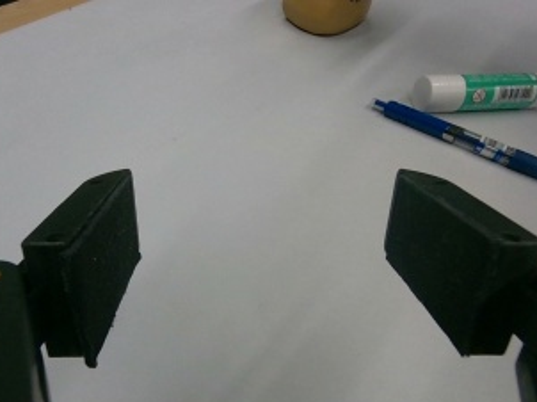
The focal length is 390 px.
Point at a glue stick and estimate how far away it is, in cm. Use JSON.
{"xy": [445, 93], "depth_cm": 26.4}
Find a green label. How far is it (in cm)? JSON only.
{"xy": [496, 91], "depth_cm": 26.8}
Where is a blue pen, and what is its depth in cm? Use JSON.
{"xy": [486, 146], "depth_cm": 24.7}
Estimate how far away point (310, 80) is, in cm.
30.2
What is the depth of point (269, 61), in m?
0.317
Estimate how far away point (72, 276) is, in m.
0.073
